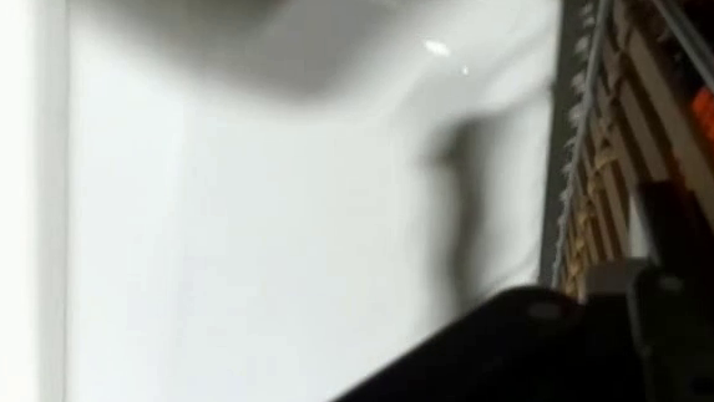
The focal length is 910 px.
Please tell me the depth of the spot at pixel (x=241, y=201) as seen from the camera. 26.9 cm
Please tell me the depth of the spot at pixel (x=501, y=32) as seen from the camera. 26.1 cm
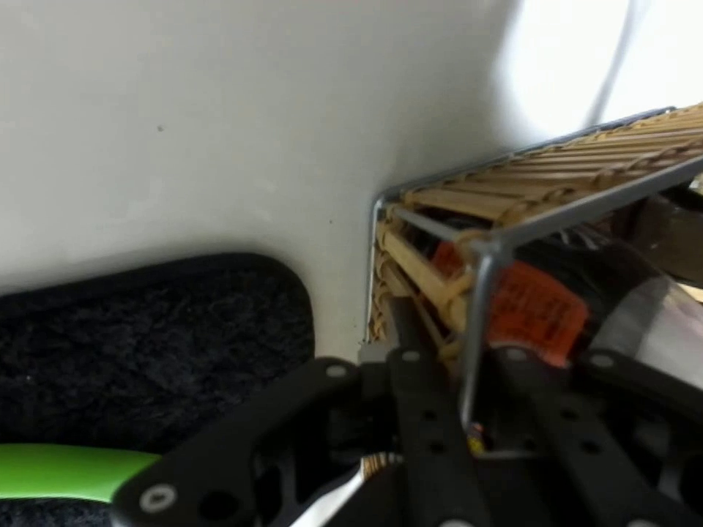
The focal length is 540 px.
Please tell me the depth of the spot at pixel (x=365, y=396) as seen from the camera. 12.0 cm
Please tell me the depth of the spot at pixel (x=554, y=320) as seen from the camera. 18.4 cm
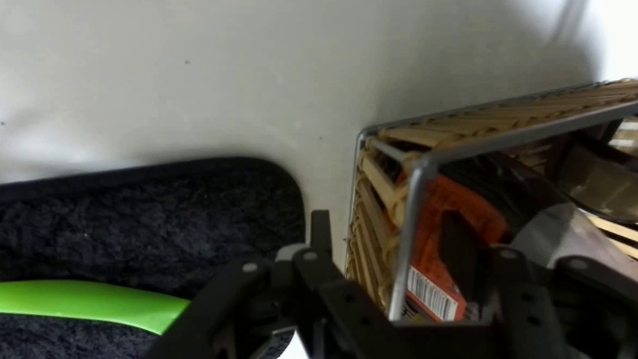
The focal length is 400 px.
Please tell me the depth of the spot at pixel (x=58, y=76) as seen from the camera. 13.6 cm
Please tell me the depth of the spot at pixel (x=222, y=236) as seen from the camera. 18.9 cm
